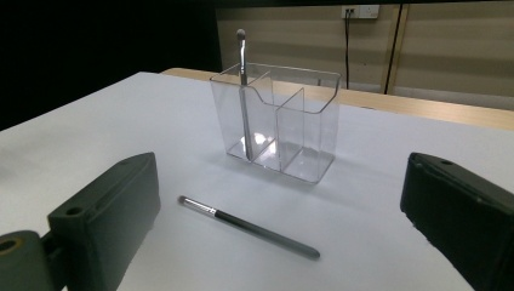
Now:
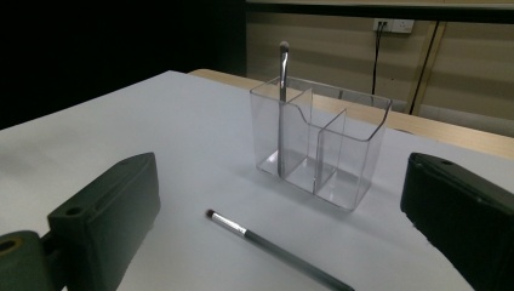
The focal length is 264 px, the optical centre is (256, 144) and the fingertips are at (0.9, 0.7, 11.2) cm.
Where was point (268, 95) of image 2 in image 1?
[229, 81]
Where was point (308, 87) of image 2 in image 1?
[266, 71]
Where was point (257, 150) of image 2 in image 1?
[225, 137]
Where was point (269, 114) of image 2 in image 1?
[232, 100]
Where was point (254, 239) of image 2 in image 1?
[224, 217]
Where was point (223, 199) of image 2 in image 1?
[197, 186]
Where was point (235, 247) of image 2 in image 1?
[207, 228]
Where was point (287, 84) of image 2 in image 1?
[247, 70]
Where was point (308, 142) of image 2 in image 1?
[269, 122]
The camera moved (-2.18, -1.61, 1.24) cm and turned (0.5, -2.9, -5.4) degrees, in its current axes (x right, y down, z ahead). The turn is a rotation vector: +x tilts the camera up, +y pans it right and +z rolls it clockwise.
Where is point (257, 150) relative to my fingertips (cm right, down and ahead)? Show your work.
Same point in image 1: (225, 137)
Lens distortion: small
Corrected for the turn = (225, 137) rotated by (-0.5, 2.9, 5.4) degrees = (239, 137)
Parallax in x = 239 − 257 = -18 px
Pixels from centre = 239 − 256 = -17 px
Depth = (focal length × move right − pixels from centre × move ahead) ÷ parallax = (264 × (-2.18) − (-17) × 1.24) ÷ (-18) = (-575.52 − (-21.08)) ÷ (-18) = -554.44 ÷ (-18) = 30.8 cm
Right of the camera = (x − centre x) × depth ÷ focal length = (257 − 256) × 30.8 ÷ 264 = 0.1 cm
Down from the camera = (y − centre y) × depth ÷ focal length = (150 − 144) × 30.8 ÷ 264 = 0.7 cm
Offset = (right, down, depth) − fingertips = (0.1, 0.7, 30.8) − (0.9, 0.7, 11.2) = (-0.8, 0.0, 19.6) cm
If I closed now, would that point be between the fingertips? no
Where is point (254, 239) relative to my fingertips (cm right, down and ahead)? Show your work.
Same point in image 1: (224, 217)
Lens distortion: small
Corrected for the turn = (224, 217) rotated by (-0.5, 2.9, 5.4) degrees = (231, 216)
Parallax in x = 231 − 254 = -23 px
Pixels from centre = 231 − 256 = -25 px
Depth = (focal length × move right − pixels from centre × move ahead) ÷ parallax = (264 × (-2.18) − (-25) × 1.24) ÷ (-23) = (-575.52 − (-31)) ÷ (-23) = -544.52 ÷ (-23) = 23.7 cm
Right of the camera = (x − centre x) × depth ÷ focal length = (254 − 256) × 23.7 ÷ 264 = -0.2 cm
Down from the camera = (y − centre y) × depth ÷ focal length = (239 − 144) × 23.7 ÷ 264 = 8.5 cm
Offset = (right, down, depth) − fingertips = (-0.2, 8.5, 23.7) − (0.9, 0.7, 11.2) = (-1.1, 7.8, 12.5) cm
If I closed now, would that point be between the fingertips? no
